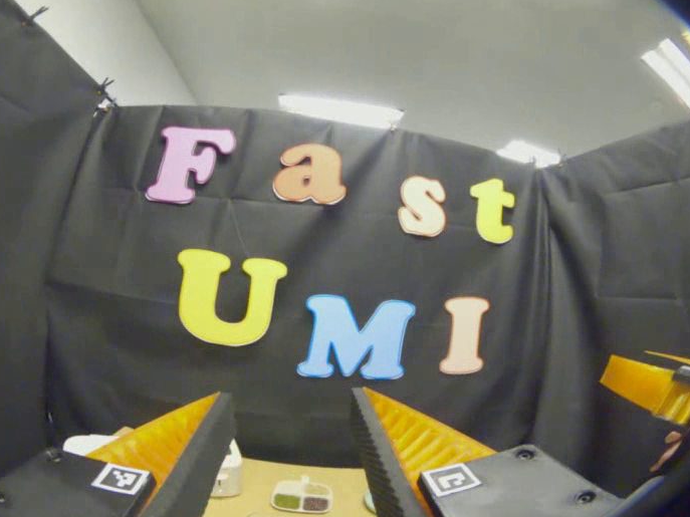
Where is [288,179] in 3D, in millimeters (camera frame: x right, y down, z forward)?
(-184, -304, 1037)

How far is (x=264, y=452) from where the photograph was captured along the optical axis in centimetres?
88.7

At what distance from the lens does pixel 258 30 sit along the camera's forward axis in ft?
6.608

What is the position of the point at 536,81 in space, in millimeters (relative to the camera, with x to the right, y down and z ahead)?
(1817, -1733, 2075)

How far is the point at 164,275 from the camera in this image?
919mm

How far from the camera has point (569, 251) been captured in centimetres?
80.5

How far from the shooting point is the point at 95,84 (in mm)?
857

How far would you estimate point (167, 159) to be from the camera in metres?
0.991

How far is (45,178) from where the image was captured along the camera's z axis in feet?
2.390

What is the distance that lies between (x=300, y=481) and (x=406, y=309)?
0.710m

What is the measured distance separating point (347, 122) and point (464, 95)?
2.293 meters

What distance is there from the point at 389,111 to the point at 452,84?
741mm

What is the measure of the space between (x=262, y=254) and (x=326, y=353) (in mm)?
411

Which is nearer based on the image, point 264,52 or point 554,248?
point 554,248

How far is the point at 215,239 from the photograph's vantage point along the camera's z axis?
3.193 feet

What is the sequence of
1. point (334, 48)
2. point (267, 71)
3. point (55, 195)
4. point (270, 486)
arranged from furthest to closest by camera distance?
point (267, 71)
point (334, 48)
point (55, 195)
point (270, 486)

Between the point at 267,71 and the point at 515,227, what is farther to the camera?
the point at 267,71
